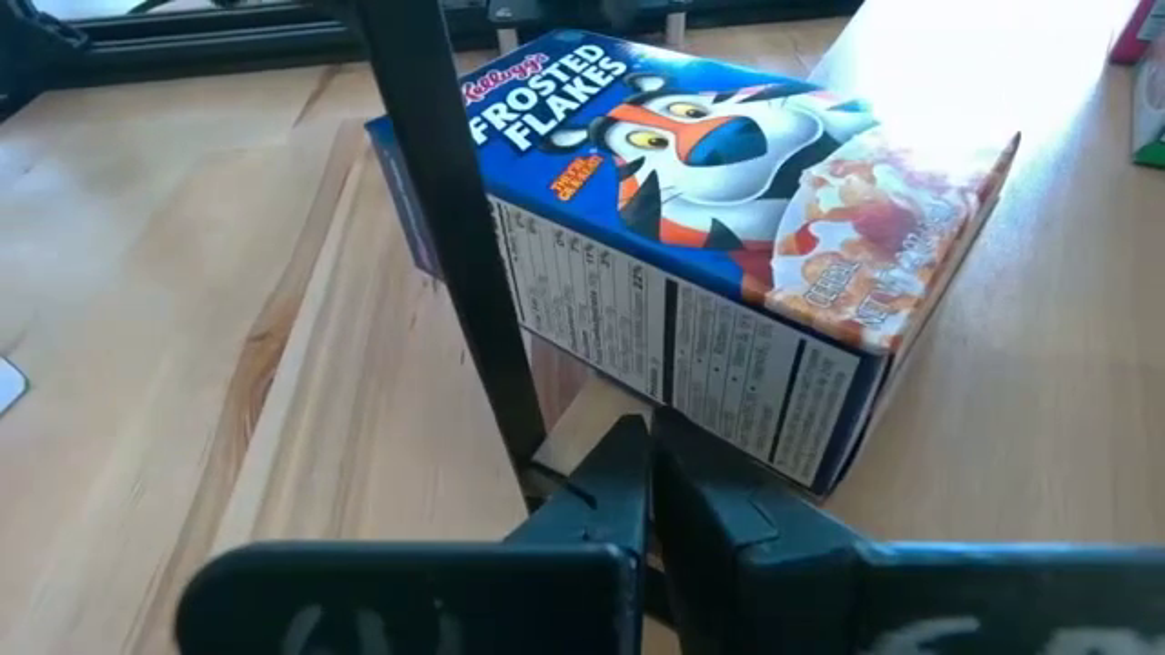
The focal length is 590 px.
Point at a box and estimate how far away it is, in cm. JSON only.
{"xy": [734, 235], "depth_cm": 9.7}
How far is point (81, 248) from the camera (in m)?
0.259
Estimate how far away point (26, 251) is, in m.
0.259
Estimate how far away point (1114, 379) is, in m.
0.124
